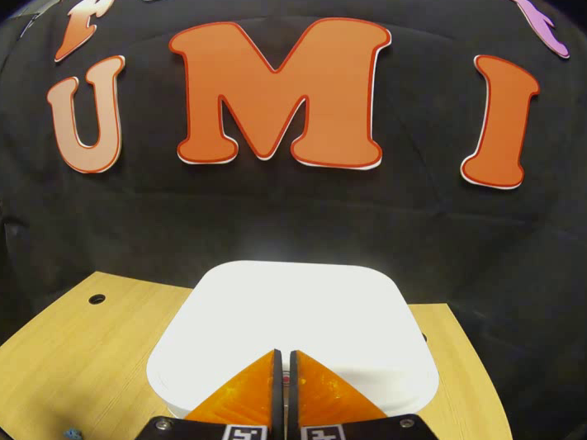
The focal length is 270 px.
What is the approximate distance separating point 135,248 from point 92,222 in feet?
0.486

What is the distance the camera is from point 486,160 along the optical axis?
38.0 cm

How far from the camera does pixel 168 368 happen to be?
0.427 ft

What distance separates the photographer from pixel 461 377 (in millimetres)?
338

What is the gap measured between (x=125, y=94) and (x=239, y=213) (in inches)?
14.15

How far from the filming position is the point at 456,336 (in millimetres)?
449

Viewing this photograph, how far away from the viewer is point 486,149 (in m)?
0.371

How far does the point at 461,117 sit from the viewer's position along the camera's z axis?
0.357m

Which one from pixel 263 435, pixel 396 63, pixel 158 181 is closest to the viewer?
pixel 263 435

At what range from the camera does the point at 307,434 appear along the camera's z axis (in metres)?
0.057

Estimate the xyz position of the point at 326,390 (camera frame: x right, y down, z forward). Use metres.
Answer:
(0.016, 0.085, 0.093)

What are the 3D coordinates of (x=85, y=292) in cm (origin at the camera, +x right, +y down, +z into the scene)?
(-56.6, 21.2, 52.9)

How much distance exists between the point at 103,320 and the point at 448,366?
754mm

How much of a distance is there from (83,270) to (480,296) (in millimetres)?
1055

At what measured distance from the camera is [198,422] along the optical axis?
0.059m

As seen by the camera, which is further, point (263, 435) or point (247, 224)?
point (247, 224)

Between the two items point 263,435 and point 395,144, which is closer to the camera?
point 263,435

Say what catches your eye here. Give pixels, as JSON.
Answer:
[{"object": "garbage bin", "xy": [293, 324]}]
